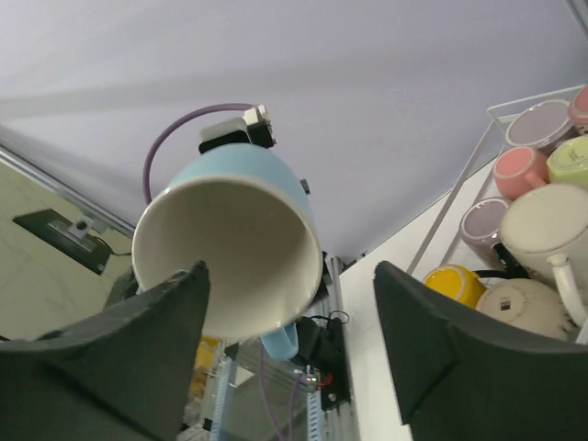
<question>Suppose the gripper picks items starting from the bottom of the frame and working up. Which of the yellow cup at <452, 280> or the light blue cup at <233, 211> does it pick second?</question>
<answer>The light blue cup</answer>
<question>If a waterline drawn on the image rose steadily from its bottom edge, which of the light blue cup at <233, 211> or the yellow cup at <452, 280> would it reach last?</question>
<answer>The light blue cup</answer>
<question>To place a cup beside the yellow cup at <452, 280> on the side away from the light blue cup at <233, 211>, should it go left or right of the yellow cup at <452, 280> in the image?</question>
<answer>Right</answer>
<question>Suppose the yellow cup at <452, 280> and a cup placed at the exact middle of the image trade positions. Which way does the cup travel, right or left?</question>
<answer>Right</answer>
